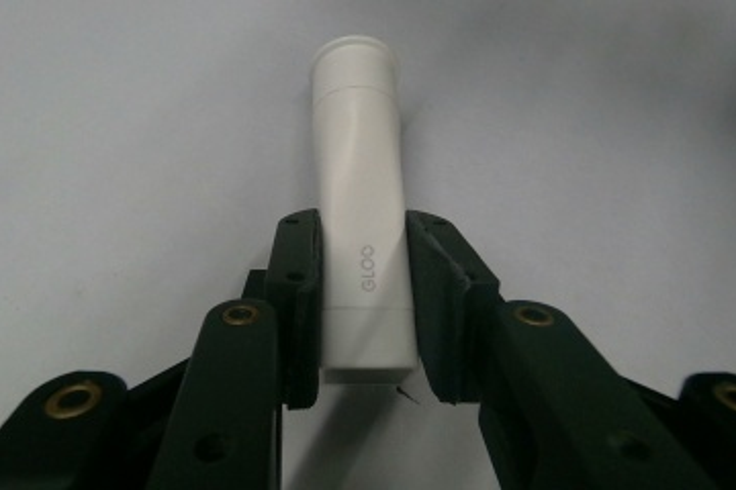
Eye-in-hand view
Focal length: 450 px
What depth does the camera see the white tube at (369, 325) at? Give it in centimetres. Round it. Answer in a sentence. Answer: The range from the camera to the white tube at (369, 325) is 9 cm.
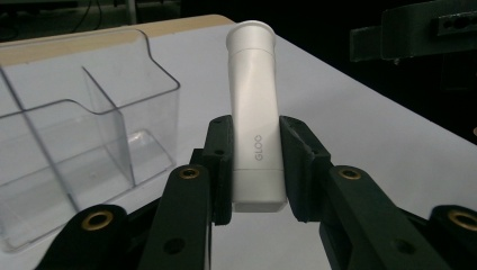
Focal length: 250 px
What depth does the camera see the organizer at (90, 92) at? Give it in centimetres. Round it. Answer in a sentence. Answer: The range from the camera to the organizer at (90, 92) is 18 cm.
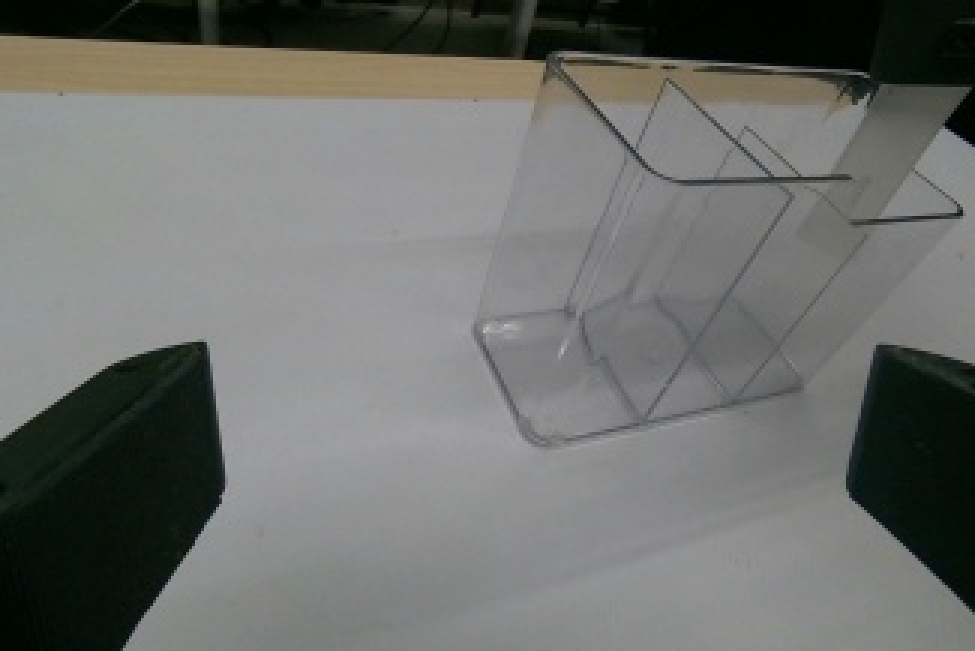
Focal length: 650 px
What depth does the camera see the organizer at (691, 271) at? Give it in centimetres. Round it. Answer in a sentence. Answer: The range from the camera to the organizer at (691, 271) is 17 cm.
